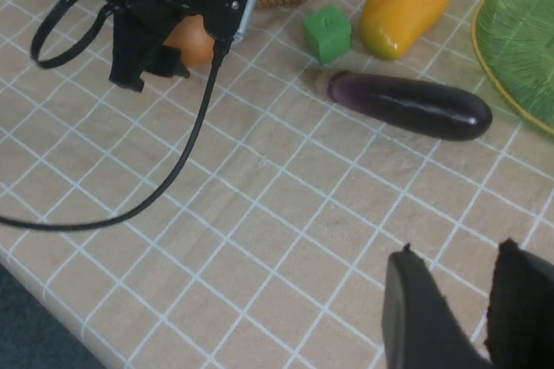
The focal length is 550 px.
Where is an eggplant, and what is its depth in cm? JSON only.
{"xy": [431, 108], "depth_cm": 46.3}
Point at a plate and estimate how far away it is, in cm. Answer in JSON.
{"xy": [545, 27], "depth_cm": 54.0}
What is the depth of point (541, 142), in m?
0.476
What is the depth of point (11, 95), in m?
0.566
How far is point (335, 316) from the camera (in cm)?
41.7
